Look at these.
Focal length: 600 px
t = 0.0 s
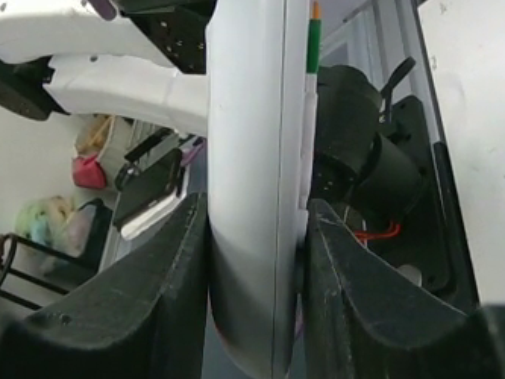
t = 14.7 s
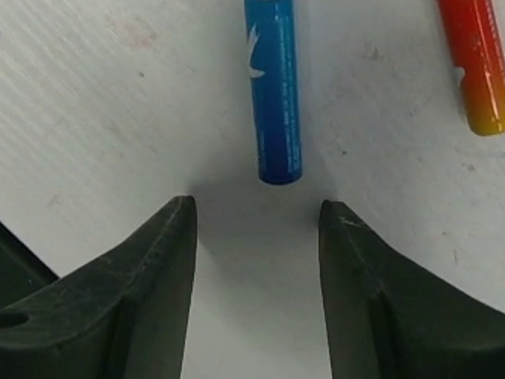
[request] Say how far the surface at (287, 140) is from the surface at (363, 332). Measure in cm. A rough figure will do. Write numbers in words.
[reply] six centimetres
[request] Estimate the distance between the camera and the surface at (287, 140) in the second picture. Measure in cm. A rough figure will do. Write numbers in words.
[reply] thirteen centimetres
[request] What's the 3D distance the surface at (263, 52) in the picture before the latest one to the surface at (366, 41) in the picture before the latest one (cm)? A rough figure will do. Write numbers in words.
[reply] fifty-nine centimetres
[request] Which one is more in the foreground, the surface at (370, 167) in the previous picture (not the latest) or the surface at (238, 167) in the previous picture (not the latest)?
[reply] the surface at (238, 167) in the previous picture (not the latest)
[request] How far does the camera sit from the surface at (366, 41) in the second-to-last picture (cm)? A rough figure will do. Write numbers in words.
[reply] sixty-six centimetres
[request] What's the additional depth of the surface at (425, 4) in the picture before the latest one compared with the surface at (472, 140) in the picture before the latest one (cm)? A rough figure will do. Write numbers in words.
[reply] thirteen centimetres
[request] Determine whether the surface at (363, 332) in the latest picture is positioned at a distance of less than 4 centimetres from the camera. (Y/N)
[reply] N
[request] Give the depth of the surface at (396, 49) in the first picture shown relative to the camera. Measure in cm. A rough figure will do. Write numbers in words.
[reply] sixty-one centimetres
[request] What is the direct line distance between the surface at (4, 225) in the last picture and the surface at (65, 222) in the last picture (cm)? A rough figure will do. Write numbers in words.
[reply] two centimetres
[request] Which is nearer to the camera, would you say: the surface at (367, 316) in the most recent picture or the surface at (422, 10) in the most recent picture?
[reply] the surface at (367, 316) in the most recent picture
